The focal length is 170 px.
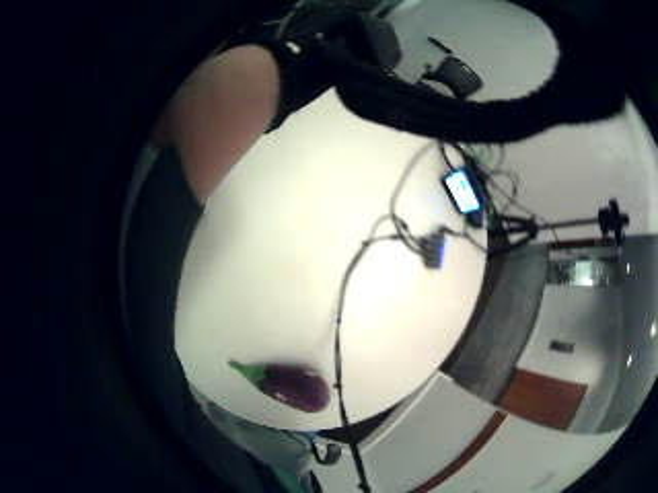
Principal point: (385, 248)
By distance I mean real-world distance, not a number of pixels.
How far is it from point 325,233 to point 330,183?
0.096 m

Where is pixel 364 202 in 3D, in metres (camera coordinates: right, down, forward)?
(-0.042, -0.094, 0.334)

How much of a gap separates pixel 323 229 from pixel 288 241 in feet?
0.221

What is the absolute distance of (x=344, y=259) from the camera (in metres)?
0.313

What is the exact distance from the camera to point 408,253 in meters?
0.387

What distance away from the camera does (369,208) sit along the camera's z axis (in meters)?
0.339

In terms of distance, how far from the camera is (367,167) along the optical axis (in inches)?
13.17

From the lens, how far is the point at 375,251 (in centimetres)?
35.0

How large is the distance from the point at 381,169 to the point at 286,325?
1.234ft

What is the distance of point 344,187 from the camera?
0.311 m

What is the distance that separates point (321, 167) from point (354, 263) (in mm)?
201

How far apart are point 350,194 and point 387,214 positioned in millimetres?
91

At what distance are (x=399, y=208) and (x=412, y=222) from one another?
0.045 meters

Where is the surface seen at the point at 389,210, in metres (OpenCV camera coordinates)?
(0.008, -0.083, 0.361)

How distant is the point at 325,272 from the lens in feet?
0.974

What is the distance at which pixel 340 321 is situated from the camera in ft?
0.987

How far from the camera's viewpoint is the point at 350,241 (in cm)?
32.0

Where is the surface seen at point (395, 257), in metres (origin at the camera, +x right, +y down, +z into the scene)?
(0.022, 0.020, 0.371)
